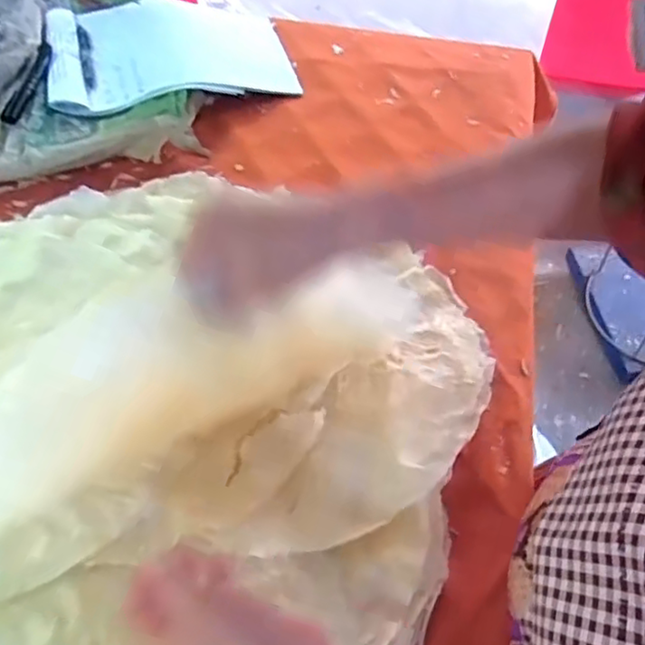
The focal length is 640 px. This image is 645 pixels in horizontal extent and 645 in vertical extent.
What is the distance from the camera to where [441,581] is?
20.73 inches

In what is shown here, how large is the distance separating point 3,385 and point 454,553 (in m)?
0.421

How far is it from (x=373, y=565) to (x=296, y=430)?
135mm

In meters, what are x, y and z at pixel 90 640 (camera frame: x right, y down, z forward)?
(-0.169, 0.238, 0.517)

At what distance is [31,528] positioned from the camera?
0.556 metres

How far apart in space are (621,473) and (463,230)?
19.0cm

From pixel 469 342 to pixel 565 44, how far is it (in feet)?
5.047

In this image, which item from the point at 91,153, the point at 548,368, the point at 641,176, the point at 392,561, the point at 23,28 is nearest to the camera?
the point at 641,176

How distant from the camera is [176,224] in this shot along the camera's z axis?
734 millimetres

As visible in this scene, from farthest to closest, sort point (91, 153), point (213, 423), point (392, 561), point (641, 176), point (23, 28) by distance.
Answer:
point (23, 28) > point (91, 153) > point (213, 423) > point (392, 561) > point (641, 176)

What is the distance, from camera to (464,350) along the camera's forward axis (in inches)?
24.80

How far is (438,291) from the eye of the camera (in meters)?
0.688

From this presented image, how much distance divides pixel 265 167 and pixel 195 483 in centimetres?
42.9

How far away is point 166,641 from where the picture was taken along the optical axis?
390mm

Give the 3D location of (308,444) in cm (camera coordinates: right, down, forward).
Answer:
(-1.0, 10.9, 58.2)

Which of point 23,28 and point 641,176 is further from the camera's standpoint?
point 23,28

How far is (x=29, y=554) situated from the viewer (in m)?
0.548

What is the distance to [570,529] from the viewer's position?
0.297m

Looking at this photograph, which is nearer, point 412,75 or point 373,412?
point 373,412

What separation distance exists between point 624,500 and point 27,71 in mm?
881

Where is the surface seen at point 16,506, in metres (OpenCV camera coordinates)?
(-0.239, 0.148, 0.564)

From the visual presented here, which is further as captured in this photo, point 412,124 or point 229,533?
point 412,124

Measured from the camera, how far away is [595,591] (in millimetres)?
266
